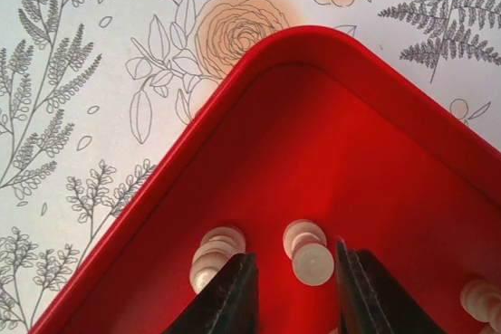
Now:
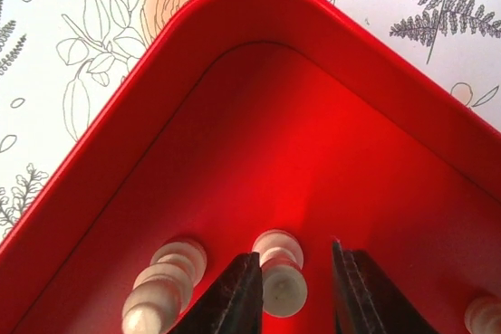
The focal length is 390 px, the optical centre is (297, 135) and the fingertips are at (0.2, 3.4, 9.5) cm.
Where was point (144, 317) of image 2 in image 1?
[209, 277]
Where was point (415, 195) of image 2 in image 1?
[420, 193]
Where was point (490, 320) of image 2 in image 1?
[481, 297]
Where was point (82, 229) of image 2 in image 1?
[147, 214]
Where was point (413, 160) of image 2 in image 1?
[419, 163]
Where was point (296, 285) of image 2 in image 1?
[325, 260]
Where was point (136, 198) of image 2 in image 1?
[189, 190]
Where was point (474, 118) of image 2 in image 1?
[472, 135]
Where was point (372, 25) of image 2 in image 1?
[385, 50]
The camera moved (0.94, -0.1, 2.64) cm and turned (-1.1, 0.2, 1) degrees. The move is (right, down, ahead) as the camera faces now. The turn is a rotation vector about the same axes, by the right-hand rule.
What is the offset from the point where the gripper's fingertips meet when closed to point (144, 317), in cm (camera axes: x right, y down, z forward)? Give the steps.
Same point in image 1: (209, 277)
Lens distortion: small
Without the rotation = (209, 277) rotated by (1.1, -0.2, -1) degrees = (211, 270)
Disparity in x = 211 - 144 = 67 px
Pixels from centre = 211 - 297 = -86 px
Depth = (focal length × move right - pixels from centre × move ahead) / disparity = (390 × 0.94 - (-86) × 2.64) / 67 = (366.6 - (-227.04)) / 67 = 593.64 / 67 = 8.9 cm
Right of the camera = (x - centre x) × depth / focal length = (144 - 297) × 8.9 / 390 = -3.5 cm
Down from the camera = (y - centre y) × depth / focal length = (317 - 135) × 8.9 / 390 = 4.2 cm
Offset = (right, down, depth) - fingertips = (-3.5, 4.2, 8.9) - (0.2, 3.4, 9.5) = (-3.7, 0.8, -0.6) cm
Between the fingers? maybe
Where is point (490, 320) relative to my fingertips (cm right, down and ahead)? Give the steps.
Same point in image 1: (481, 297)
Lens distortion: small
Without the rotation = (481, 297) rotated by (1.1, -0.2, -1) degrees = (481, 285)
Disparity in y = 285 - 320 = -35 px
Pixels from centre = 285 - 135 = 150 px
Depth = (focal length × move down - pixels from centre × move ahead) / disparity = (390 × (-0.1) - 150 × 2.64) / (-35) = (-39 - 396) / (-35) = -435 / (-35) = 12.4 cm
Right of the camera = (x - centre x) × depth / focal length = (490 - 297) × 12.4 / 390 = 6.1 cm
Down from the camera = (y - centre y) × depth / focal length = (320 - 135) × 12.4 / 390 = 5.9 cm
Offset = (right, down, depth) - fingertips = (6.1, 5.9, 12.4) - (0.2, 3.4, 9.5) = (5.9, 2.5, 2.9) cm
Between the fingers? no
